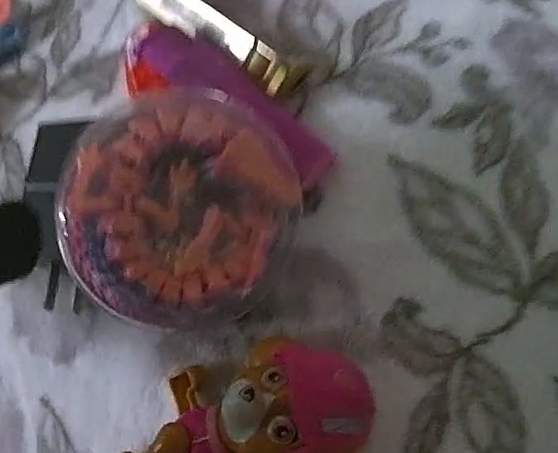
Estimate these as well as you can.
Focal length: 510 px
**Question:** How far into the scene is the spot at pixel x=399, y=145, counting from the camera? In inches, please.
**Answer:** 7.0 inches

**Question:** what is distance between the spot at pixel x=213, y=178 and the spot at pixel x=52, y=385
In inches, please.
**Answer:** 3.9 inches

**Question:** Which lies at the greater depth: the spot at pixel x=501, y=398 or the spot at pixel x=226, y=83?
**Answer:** The spot at pixel x=226, y=83

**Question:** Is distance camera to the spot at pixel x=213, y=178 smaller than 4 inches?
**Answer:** No

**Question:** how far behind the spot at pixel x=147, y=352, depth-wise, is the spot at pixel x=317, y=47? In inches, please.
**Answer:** 1.2 inches

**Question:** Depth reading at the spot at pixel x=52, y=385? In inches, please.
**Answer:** 6.7 inches

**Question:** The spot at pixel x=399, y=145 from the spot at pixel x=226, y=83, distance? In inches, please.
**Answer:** 2.5 inches

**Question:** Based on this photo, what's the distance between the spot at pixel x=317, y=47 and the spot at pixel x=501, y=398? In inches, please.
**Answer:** 5.8 inches

